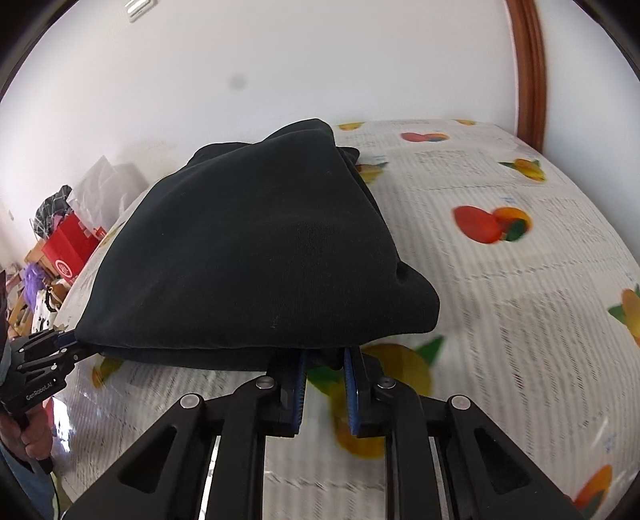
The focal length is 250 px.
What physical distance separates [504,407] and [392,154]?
0.308 metres

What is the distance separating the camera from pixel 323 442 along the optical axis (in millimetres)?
107

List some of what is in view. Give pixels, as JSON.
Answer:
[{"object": "red paper bag", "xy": [66, 248]}]

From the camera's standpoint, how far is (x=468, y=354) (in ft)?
0.384

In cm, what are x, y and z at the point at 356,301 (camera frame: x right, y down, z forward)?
(1.3, 1.2, 10.0)

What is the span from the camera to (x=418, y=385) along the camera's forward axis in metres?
0.114

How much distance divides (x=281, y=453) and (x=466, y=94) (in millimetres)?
609

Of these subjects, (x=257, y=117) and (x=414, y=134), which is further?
(x=257, y=117)

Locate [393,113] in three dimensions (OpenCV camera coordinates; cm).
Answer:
(13.9, -31.7, 41.2)

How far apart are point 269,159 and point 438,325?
174 mm

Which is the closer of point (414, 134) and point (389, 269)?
point (389, 269)

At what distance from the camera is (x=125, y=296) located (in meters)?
0.154

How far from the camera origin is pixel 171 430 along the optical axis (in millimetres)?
52

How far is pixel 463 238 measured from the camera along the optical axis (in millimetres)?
173

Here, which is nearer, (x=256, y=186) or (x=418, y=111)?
(x=256, y=186)

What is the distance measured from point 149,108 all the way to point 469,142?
0.678 metres

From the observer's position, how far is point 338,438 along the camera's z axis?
4.16 inches

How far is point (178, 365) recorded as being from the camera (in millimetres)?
148
